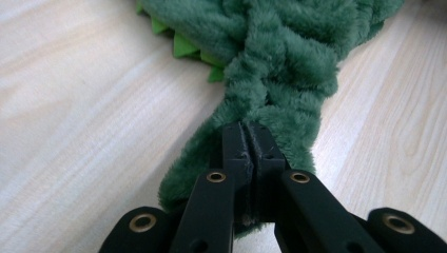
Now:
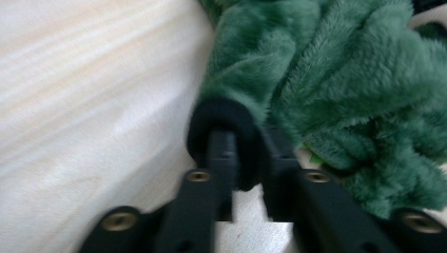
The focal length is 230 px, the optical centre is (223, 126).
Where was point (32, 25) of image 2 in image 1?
out of view
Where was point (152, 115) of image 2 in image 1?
[52, 94]
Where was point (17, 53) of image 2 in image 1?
out of view
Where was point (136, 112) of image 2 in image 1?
[32, 92]
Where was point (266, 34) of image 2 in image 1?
out of view
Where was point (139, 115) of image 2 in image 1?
[36, 96]
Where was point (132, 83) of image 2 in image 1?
[27, 61]
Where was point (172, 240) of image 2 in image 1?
on the gripper
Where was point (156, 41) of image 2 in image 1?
[59, 12]
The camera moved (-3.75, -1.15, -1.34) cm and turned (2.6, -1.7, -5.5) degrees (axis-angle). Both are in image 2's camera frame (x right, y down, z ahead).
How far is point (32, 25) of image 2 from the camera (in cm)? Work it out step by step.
In image 1: out of view, so can't triangulate
Depth ≈ 12.6 cm
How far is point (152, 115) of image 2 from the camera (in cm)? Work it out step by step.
In image 1: (52, 94)
Lens distortion: small
Corrected for the turn = (52, 94) rotated by (-2.6, 1.7, 5.5) degrees = (67, 90)
Disparity in x = 67 - 152 = -85 px
Pixels from centre = 67 - 223 = -156 px
Depth = (focal length · move right - pixels from centre · move ahead) / disparity = (230 · (-3.75) - (-156) · (-1.34)) / (-85) = (-862.5 - 209.04) / (-85) = -1071.54 / (-85) = 12.6 cm
